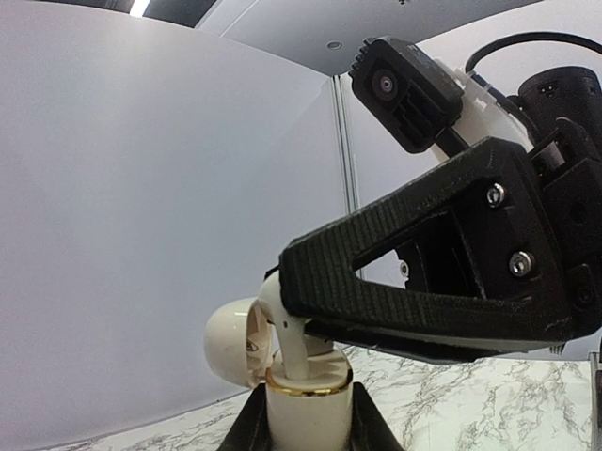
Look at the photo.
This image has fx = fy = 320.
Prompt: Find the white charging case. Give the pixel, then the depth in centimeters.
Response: (306, 399), 6.8 cm

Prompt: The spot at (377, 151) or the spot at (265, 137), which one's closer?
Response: The spot at (265, 137).

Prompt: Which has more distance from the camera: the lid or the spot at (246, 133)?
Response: The spot at (246, 133).

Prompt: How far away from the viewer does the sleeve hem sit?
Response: No sleeve hem in view, so I can't say.

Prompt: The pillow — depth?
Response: This image doesn't seem to have a pillow in it.

